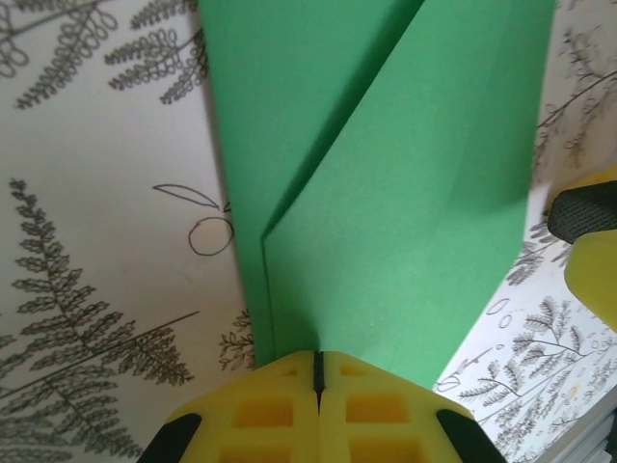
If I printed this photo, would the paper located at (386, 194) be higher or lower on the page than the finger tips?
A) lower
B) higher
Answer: B
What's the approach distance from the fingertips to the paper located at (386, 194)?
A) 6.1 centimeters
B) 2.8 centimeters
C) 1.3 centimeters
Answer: C
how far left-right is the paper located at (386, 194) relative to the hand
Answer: 1.5 centimeters right.
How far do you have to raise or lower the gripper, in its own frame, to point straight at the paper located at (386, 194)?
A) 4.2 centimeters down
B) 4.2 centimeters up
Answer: B
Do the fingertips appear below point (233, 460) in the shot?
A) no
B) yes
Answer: A
